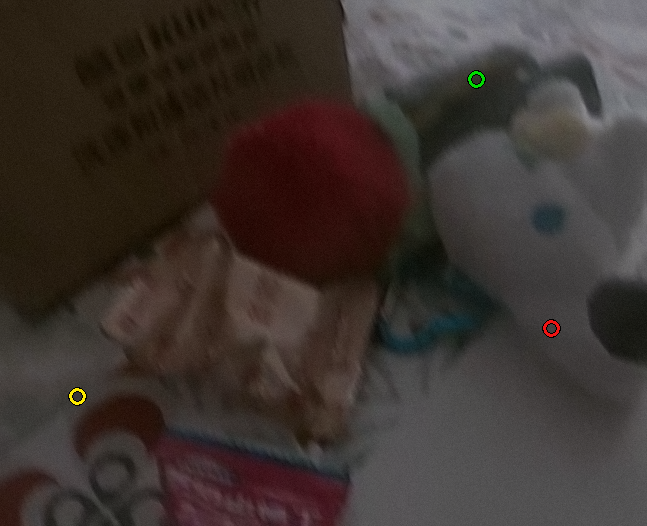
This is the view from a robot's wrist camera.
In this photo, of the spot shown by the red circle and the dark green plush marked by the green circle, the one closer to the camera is the spot shown by the red circle.
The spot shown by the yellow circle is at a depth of 8.4 in.
